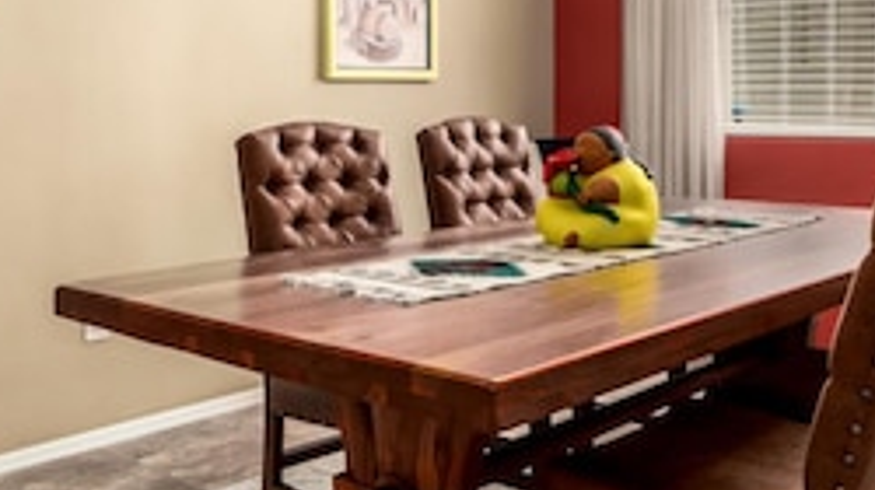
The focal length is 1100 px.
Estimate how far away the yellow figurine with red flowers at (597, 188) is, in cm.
243.2
